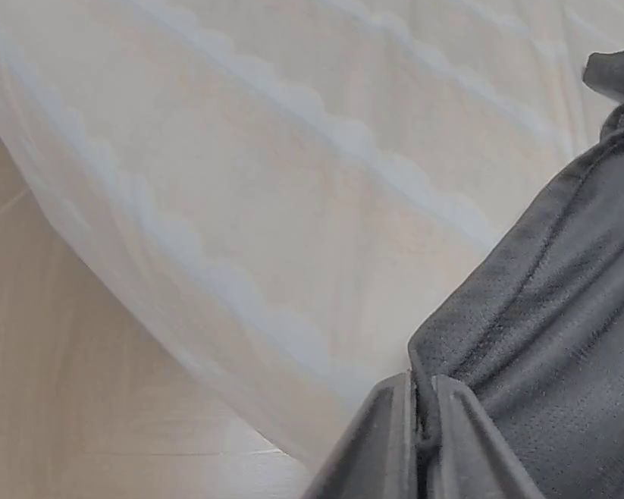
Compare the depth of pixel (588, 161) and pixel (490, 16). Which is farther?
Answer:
pixel (490, 16)
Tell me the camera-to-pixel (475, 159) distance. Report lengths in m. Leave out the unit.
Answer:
0.155
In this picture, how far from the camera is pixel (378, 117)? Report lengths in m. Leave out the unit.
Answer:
0.163
